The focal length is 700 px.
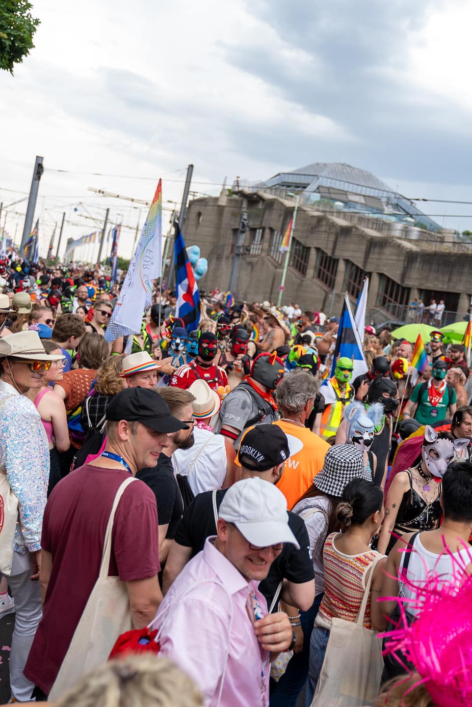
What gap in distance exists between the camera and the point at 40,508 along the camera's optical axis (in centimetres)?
375

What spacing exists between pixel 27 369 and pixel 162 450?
905 mm

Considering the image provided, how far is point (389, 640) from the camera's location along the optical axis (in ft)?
10.7

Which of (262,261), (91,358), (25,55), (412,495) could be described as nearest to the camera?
(412,495)

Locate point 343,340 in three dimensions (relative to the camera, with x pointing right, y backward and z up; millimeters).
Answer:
(1398, -9065, 166)

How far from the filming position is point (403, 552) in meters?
3.13

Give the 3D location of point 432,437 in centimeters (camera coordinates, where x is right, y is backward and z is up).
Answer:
(136, -480, -59)

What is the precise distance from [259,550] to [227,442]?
7.86 feet

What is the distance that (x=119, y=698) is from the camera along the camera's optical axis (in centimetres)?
112

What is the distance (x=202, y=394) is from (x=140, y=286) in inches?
83.1

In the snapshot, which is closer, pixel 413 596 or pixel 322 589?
pixel 413 596

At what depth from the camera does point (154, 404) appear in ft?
10.2

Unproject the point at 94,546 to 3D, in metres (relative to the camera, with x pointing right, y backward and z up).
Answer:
(-0.58, -2.90, -0.80)

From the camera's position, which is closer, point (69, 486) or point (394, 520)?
point (69, 486)

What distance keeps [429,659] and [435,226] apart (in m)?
40.9

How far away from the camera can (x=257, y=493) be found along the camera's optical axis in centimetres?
242

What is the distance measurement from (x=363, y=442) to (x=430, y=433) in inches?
34.4

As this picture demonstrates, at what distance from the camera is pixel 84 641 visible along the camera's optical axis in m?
2.81

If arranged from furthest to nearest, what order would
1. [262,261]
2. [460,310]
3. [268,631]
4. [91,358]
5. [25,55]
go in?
1. [262,261]
2. [460,310]
3. [25,55]
4. [91,358]
5. [268,631]

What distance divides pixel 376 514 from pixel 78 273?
35.0 meters

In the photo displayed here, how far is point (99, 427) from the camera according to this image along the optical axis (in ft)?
15.1

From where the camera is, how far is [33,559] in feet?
12.6

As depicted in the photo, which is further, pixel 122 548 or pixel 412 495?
pixel 412 495
